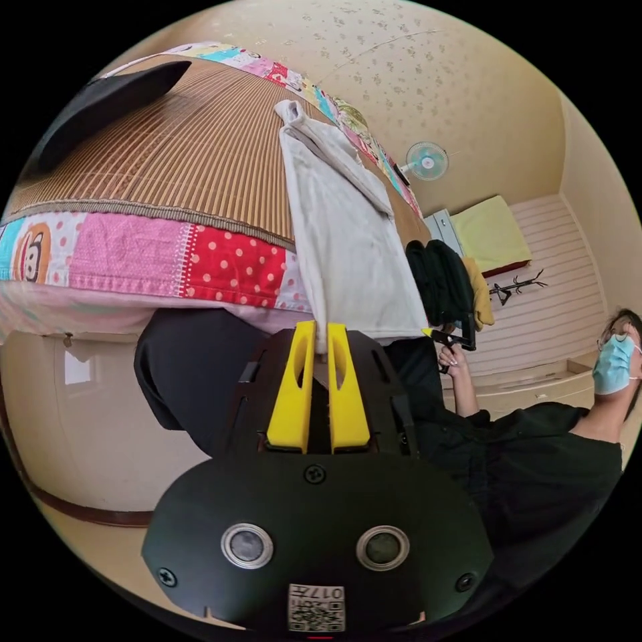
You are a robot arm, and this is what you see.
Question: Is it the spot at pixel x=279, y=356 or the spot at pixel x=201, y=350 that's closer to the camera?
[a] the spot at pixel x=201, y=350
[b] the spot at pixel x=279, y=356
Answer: b

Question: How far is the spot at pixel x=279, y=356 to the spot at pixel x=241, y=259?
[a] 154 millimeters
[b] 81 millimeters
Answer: a

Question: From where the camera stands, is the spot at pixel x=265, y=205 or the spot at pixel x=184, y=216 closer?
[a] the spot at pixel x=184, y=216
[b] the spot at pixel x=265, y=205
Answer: a

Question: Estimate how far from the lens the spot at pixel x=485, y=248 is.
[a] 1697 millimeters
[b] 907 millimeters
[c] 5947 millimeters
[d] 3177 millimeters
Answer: a

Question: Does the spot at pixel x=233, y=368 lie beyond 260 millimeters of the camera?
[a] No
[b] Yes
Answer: a

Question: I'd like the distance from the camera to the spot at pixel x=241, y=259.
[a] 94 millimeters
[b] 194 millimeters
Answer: b

